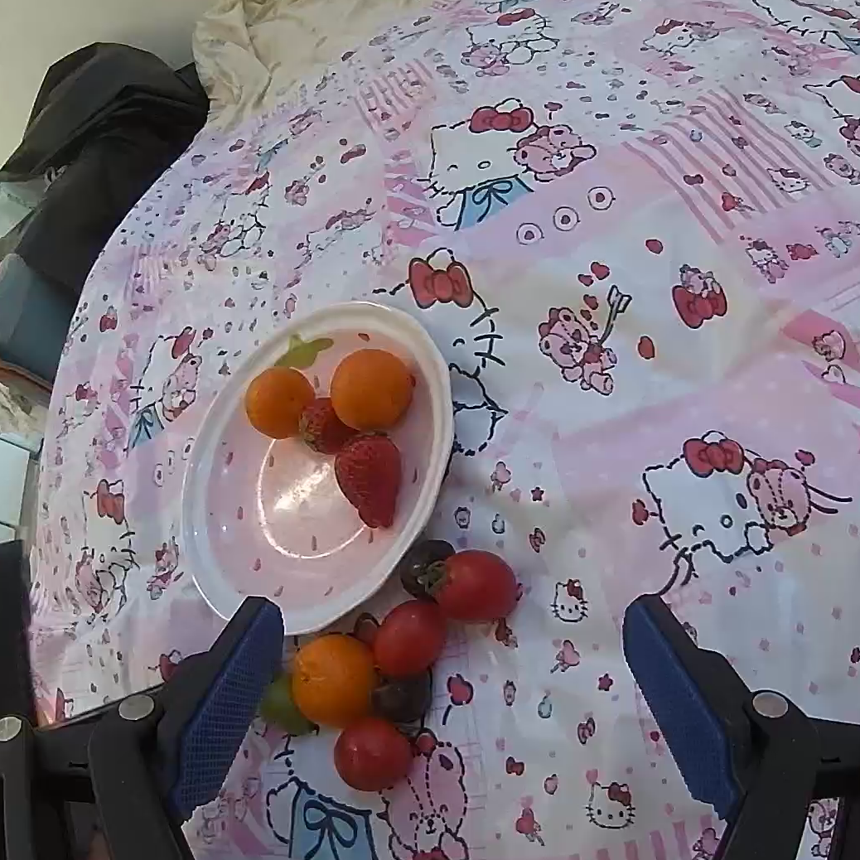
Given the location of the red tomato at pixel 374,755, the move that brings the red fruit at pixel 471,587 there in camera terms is 3.9 centimetres to the left, 6.9 centimetres down and 1.4 centimetres back.
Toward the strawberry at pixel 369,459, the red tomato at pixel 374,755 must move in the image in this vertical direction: up.
